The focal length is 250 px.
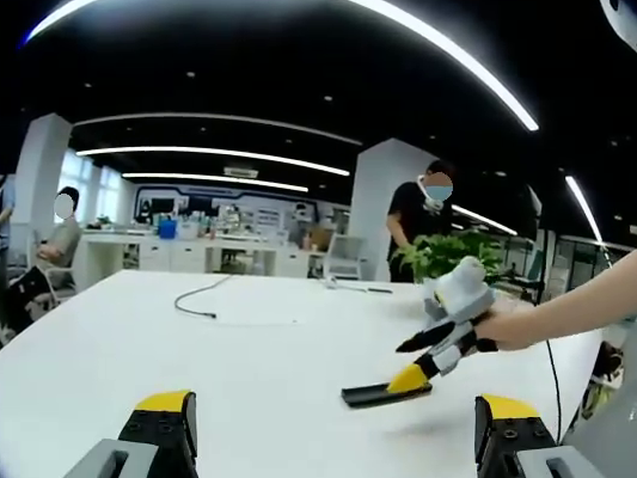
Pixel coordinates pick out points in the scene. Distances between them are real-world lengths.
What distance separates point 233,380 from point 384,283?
43.51 inches

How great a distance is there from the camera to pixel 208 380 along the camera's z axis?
309 mm

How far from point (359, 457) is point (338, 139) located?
4025 millimetres

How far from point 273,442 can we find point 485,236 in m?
0.856

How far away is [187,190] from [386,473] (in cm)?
571.1

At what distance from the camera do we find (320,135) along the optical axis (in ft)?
13.238

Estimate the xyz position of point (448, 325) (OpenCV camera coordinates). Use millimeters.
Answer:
(187, 121, 313)

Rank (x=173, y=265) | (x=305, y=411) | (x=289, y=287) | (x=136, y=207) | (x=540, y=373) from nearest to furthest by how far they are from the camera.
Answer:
1. (x=305, y=411)
2. (x=540, y=373)
3. (x=289, y=287)
4. (x=173, y=265)
5. (x=136, y=207)

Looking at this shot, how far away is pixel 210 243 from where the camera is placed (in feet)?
8.495

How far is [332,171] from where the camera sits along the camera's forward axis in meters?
5.200

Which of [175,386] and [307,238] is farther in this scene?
[307,238]

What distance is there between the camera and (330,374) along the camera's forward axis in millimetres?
378

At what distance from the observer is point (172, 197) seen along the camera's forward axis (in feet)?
15.589

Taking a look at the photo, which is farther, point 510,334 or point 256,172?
point 256,172

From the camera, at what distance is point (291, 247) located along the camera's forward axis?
2.730 meters

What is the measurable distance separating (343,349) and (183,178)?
557.3 centimetres

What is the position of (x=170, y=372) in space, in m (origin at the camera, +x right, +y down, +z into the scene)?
(-0.237, 0.195, 0.304)

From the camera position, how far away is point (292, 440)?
21.6cm

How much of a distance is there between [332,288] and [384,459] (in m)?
0.861

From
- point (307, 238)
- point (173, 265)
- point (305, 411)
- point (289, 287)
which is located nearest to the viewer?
point (305, 411)

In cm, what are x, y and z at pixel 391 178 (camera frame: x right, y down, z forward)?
(93.7, -80.9, 316.8)

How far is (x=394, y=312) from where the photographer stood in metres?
0.780

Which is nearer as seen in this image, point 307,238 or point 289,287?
point 289,287
